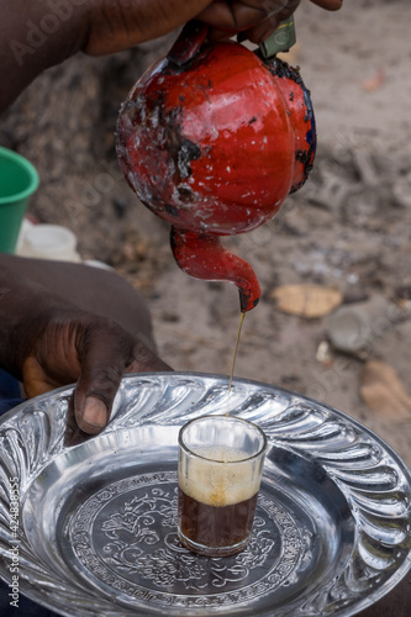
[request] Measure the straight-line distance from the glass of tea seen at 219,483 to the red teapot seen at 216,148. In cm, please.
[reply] 21.4
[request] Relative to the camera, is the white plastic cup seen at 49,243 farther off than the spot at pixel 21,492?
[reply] yes
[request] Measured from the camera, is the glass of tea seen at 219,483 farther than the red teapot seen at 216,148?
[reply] yes
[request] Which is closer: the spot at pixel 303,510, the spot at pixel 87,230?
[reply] spot at pixel 303,510
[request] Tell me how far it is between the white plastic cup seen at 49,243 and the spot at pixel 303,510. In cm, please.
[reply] 65.1
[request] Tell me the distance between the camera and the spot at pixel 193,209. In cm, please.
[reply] 59.1
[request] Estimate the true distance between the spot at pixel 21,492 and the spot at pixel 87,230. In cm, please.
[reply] 93.4
